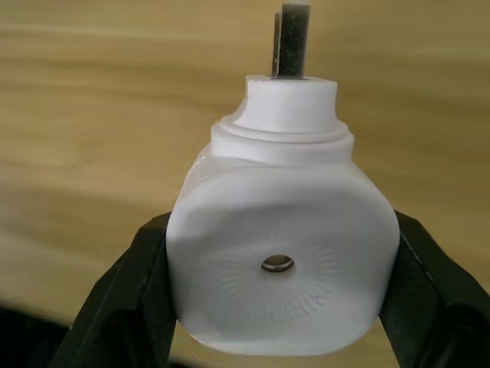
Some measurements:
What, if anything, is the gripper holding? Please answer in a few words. A white plastic plug-in device
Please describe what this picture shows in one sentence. A white plastic device with metal plug prongs is held between two dark gripper fingers above a blurred, light wood-grained surface.
is the mosquito repellent heater at pixel <282, 264> thinner than 3.1 cm across
(Y/N) N
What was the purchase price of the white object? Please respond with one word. Unknown
How far does the camera sit from the mosquito repellent heater at pixel <282, 264> in centimeters? No need to be exact. 8 cm
